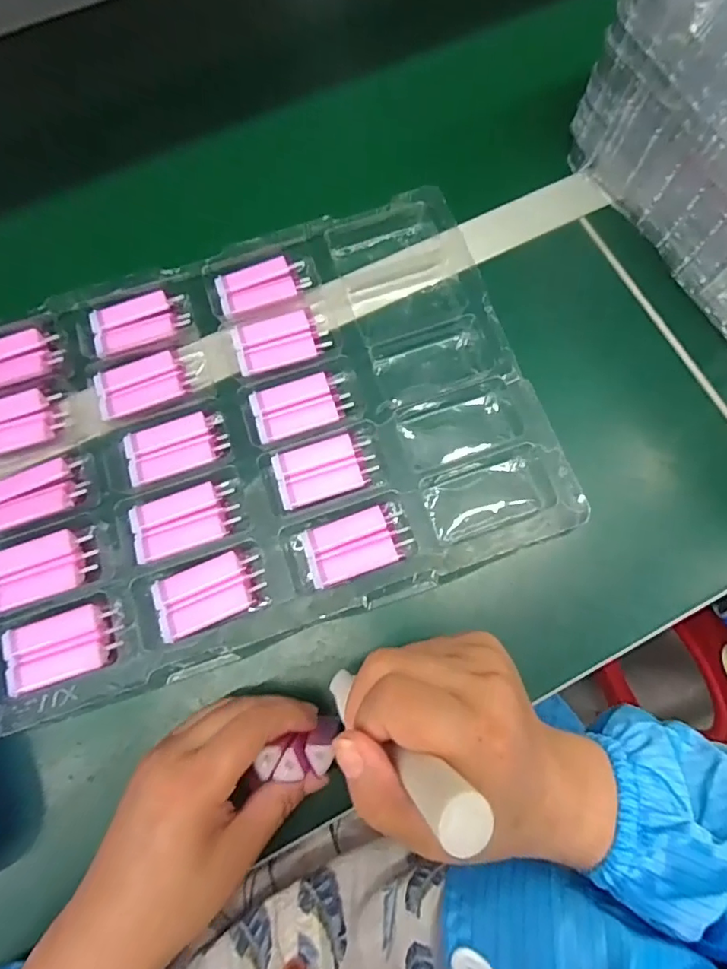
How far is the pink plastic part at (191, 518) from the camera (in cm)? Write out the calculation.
Edges: (133, 540), (239, 503)
Real size ≈ 7.7 cm
Size in pixels = √((239 - 133)² + (540 - 503)²) = 112 px
Focal length ≈ 530 px
Distance = focal length · real size / size in pixels = 530 · 7.7 / 112 = 36.4 cm
